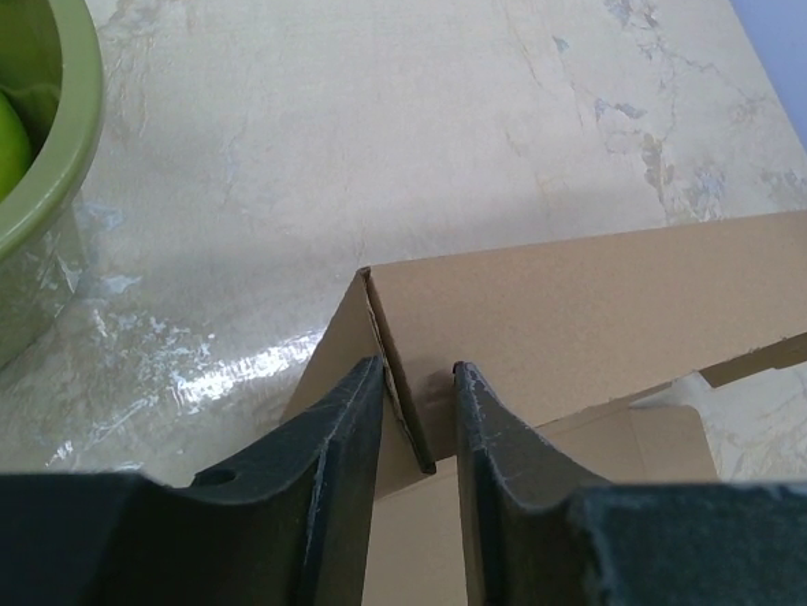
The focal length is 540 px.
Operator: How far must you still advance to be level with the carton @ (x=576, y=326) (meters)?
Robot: 0.027 meters
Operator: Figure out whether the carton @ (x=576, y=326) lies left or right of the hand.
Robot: Right
